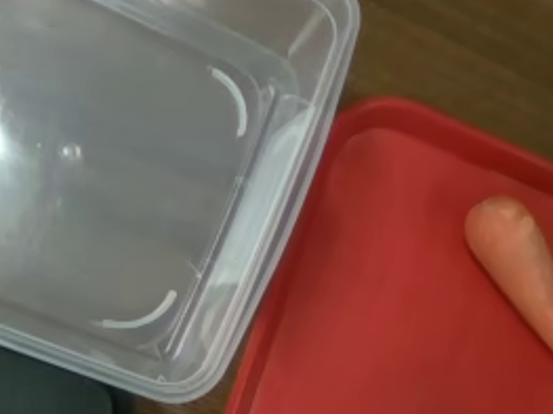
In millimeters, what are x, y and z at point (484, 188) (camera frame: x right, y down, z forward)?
(122, -11, 399)

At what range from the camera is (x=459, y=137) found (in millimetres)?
389

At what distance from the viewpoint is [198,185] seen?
359 millimetres

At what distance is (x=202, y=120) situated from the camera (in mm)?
366

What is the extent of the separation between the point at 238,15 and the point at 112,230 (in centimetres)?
12.4

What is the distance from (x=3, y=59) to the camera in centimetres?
34.9

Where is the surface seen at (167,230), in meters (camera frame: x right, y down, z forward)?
(-0.056, 0.012, 0.351)

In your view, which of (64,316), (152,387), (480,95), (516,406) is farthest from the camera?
(480,95)

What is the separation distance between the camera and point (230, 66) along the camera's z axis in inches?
14.64

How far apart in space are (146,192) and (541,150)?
0.239 meters

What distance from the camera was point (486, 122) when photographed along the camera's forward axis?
41.1cm

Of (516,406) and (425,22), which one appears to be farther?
(425,22)

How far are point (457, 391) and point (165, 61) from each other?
9.44 inches

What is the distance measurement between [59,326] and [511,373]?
24.7 cm

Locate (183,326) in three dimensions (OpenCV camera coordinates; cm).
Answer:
(-4.6, 6.0, 34.2)

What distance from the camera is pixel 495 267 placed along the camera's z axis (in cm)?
36.8

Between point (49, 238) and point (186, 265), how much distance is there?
0.224ft

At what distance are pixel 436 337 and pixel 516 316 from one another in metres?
0.052

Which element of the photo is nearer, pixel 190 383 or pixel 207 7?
pixel 190 383

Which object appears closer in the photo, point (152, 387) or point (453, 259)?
point (152, 387)

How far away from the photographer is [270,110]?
0.371m

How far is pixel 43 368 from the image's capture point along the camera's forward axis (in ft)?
1.072

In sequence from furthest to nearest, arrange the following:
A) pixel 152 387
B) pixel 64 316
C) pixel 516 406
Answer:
pixel 516 406, pixel 64 316, pixel 152 387
